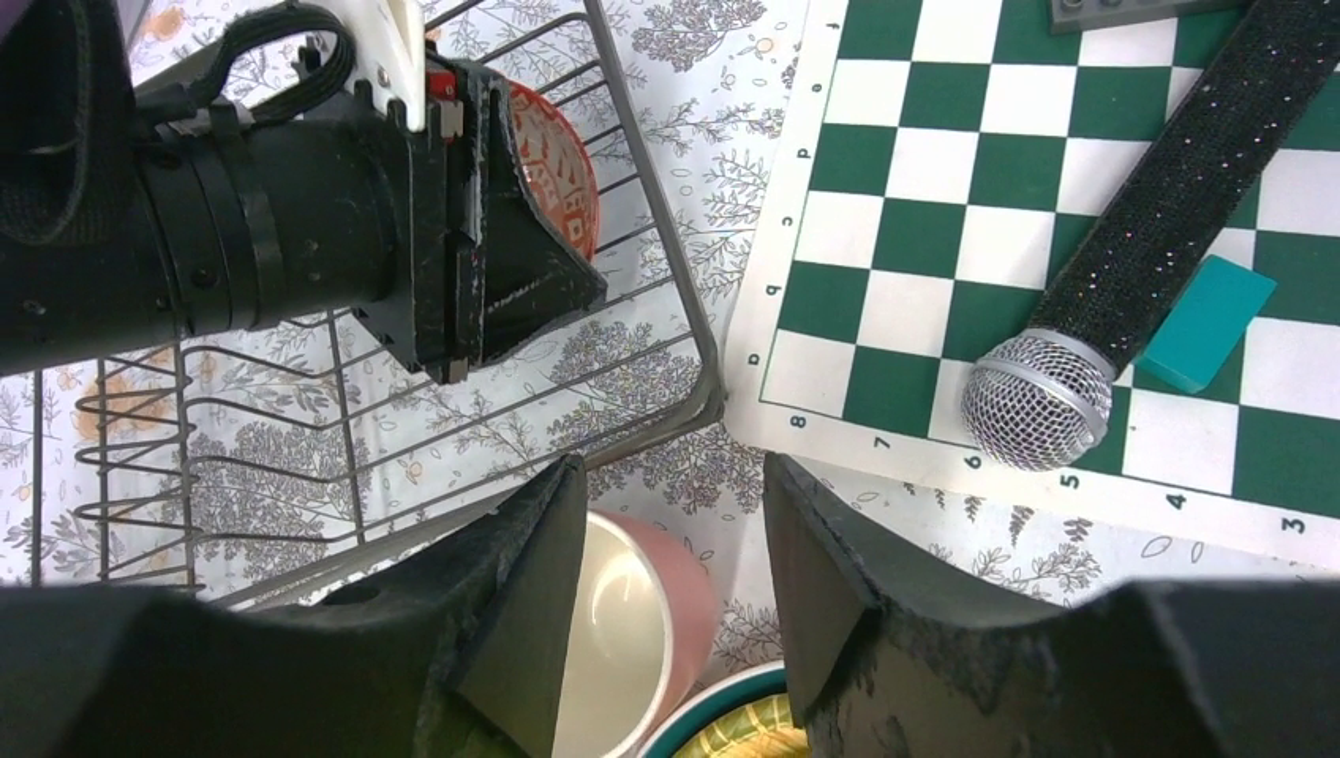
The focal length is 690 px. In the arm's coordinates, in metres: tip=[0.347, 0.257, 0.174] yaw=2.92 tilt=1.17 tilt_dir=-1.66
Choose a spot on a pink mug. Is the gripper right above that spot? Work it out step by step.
Pink mug: at (643, 561)
Where the gripper would land: (786, 524)
Error right in the picture ≈ -0.029 m
Error up in the picture ≈ -0.018 m
Picture right, in the arm's axes = (cos(yaw), sin(yaw)) = (cos(2.92), sin(2.92)) = (-0.976, 0.220)
Picture up, in the arm's axes = (-sin(yaw), cos(yaw)) = (-0.220, -0.976)
Move = error right * picture right + error up * picture up = -0.029 * (-0.976, 0.220) + (-0.018) * (-0.220, -0.976) = (0.032, 0.011) m
Goal = tip + move = (0.347, 0.257) + (0.032, 0.011) = (0.379, 0.268) m
Length of the move = sqrt(0.032^2 + 0.011^2) = 0.034 m
Lined up (within 0.02 m)? 0.034 >= 0.02, so no
